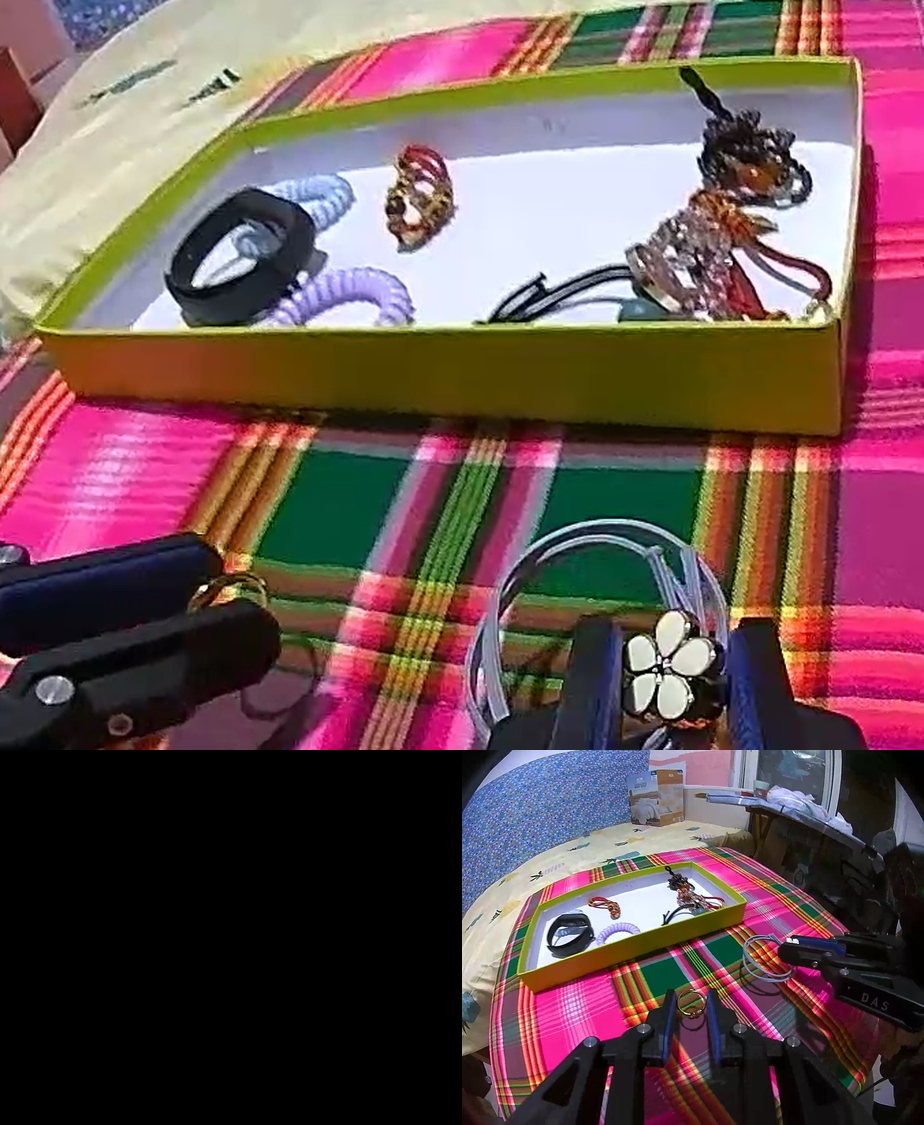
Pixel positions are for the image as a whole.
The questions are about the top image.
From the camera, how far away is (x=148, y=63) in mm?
1126

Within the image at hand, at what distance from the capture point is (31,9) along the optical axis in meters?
1.371

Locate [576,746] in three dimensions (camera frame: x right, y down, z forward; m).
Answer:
(0.012, 0.042, 0.088)

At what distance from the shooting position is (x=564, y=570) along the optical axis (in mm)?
177

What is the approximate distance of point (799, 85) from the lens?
26.5cm

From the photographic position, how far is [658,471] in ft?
0.618

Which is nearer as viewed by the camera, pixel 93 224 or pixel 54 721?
pixel 54 721

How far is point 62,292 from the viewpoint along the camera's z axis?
309mm

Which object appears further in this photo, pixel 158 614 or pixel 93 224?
pixel 93 224

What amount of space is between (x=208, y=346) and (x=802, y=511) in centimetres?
17.0

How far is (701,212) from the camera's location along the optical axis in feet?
0.812

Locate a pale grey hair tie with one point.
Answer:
[585, 597]

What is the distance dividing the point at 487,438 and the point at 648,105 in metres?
0.154

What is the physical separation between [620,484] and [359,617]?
6.8 cm

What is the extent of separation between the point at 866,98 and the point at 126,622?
12.15 inches

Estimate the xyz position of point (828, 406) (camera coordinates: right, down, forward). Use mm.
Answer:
(79, 6, 171)

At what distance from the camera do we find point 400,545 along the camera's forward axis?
199mm
